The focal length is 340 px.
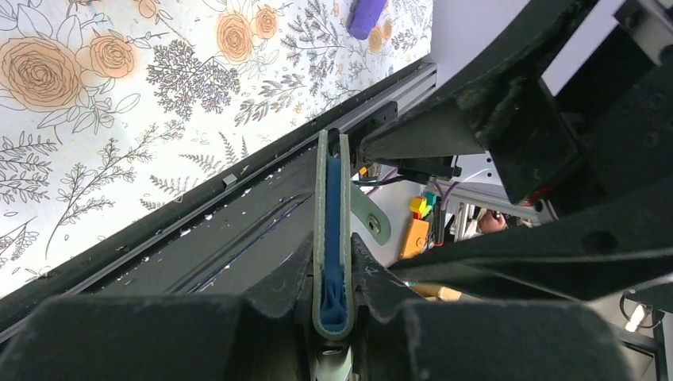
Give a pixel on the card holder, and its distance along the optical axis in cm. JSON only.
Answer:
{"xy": [332, 191], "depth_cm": 11.6}

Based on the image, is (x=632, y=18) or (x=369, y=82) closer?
(x=632, y=18)

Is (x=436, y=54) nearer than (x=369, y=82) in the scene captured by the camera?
No

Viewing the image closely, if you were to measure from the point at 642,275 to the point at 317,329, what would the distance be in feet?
0.357

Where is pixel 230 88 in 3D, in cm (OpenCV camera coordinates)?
(-9.7, -9.6, 30.7)

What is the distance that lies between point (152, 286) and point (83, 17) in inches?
8.00

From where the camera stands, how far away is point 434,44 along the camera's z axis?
2.317ft

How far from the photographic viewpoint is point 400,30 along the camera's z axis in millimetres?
557

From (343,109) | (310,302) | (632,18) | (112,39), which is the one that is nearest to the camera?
(310,302)

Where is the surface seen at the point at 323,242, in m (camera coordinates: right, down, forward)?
(-0.004, 0.014, 0.102)

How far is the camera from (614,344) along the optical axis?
0.102ft

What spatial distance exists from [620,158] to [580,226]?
41 millimetres

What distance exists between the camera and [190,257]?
1.032ft

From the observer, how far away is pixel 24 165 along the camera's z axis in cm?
19.9

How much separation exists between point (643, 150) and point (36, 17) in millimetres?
295

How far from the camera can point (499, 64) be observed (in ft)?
0.486

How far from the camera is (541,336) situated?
0.031m

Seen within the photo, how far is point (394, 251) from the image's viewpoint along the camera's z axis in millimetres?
790
